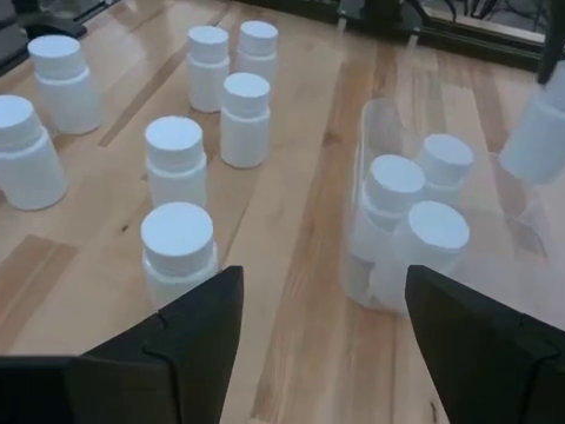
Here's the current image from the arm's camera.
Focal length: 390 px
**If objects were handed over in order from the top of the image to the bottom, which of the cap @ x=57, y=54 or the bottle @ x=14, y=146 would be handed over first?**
The cap

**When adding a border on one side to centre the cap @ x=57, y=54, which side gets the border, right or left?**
Left

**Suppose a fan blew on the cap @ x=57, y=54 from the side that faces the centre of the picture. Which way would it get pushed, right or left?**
Left

